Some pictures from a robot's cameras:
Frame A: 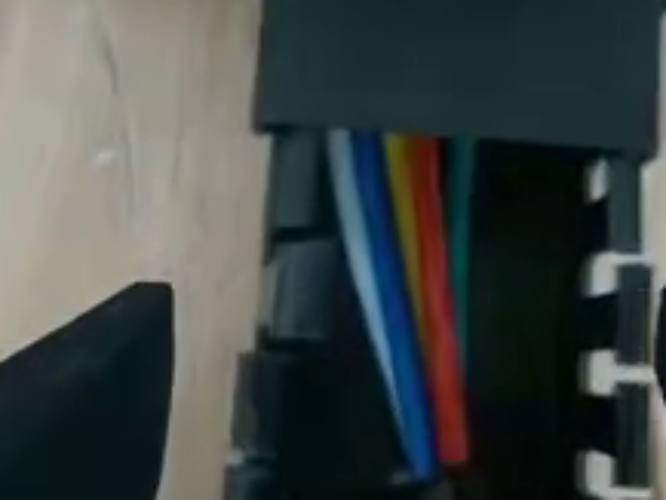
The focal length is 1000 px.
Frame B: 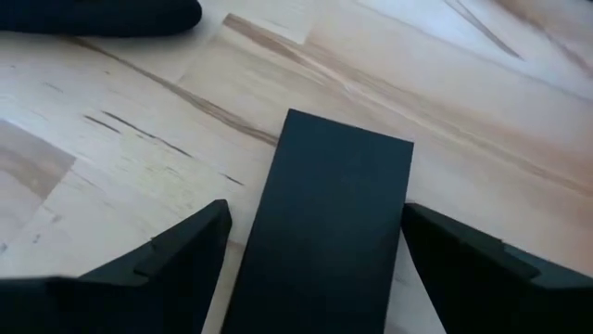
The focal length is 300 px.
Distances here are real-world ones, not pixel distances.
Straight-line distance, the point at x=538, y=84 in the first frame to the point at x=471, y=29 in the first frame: 1 cm.
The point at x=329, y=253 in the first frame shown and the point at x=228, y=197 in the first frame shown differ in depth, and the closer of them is the point at x=329, y=253 in the first frame shown.
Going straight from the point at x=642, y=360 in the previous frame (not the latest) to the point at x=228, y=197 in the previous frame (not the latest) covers 9 cm.
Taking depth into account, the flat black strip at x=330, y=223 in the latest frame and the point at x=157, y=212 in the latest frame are 6 cm apart.
